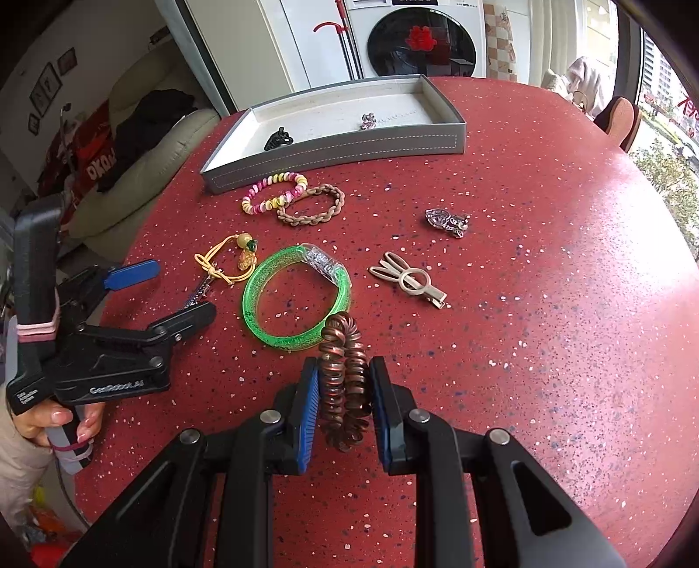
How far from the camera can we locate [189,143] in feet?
2.403

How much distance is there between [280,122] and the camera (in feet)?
1.154

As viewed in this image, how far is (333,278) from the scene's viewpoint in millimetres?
170

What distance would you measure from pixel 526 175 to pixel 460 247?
0.128 metres

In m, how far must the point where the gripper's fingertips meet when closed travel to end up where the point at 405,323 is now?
0.051

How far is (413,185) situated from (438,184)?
0.076 feet

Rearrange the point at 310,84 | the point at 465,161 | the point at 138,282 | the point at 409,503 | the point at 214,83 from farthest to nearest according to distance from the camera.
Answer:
the point at 310,84 > the point at 214,83 > the point at 465,161 > the point at 138,282 > the point at 409,503

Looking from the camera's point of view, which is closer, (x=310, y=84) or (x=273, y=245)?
(x=273, y=245)

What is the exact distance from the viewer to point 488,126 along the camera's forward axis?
0.248 metres

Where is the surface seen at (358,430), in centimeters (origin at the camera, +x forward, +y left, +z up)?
(10.1, -0.6, -5.4)

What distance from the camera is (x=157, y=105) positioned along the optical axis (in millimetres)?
790

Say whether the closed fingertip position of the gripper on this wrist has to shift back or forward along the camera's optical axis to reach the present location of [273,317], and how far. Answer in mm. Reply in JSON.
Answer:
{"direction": "forward", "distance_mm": 51}

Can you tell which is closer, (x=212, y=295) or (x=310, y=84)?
(x=212, y=295)

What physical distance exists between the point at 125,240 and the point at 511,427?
1.483 meters

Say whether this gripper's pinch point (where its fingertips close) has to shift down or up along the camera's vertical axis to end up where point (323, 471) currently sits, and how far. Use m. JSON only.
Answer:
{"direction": "down", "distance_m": 0.058}

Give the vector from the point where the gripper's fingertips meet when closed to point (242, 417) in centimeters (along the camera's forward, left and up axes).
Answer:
(2.0, 6.4, -3.9)

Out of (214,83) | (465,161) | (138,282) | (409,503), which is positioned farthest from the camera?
(214,83)

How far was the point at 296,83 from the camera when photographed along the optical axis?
0.845m

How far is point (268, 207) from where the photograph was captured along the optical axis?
8.75 inches

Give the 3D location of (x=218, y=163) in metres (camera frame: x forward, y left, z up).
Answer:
(0.282, 0.156, 0.170)

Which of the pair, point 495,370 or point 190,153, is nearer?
point 495,370

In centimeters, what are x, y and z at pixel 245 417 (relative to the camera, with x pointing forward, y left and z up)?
(14.9, 6.1, -7.5)

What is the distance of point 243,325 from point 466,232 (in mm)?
176

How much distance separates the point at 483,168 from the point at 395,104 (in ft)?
0.623

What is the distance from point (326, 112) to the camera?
329 mm

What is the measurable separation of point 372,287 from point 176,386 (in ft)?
0.544

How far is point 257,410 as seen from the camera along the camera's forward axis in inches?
5.91
